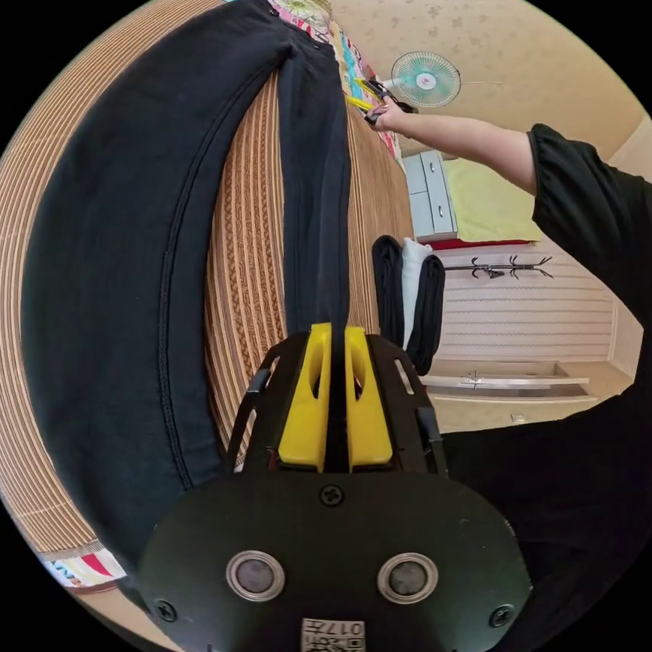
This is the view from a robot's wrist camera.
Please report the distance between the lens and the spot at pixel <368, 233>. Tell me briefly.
The distance from the camera to the spot at pixel <368, 233> is 23.6 inches.
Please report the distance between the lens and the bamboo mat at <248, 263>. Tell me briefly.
The distance from the camera to the bamboo mat at <248, 263> is 10.9 inches.
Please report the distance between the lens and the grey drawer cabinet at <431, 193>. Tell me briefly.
The distance from the camera to the grey drawer cabinet at <431, 193> is 73.6 inches.
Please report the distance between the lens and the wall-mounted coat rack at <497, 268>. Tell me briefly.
The distance from the camera to the wall-mounted coat rack at <497, 268> is 76.6 inches.
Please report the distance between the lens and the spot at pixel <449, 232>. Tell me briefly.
The distance from the camera to the spot at pixel <449, 232> is 73.5 inches.
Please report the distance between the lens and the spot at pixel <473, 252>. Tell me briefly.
The distance from the camera to the spot at pixel <473, 252> is 83.0 inches.
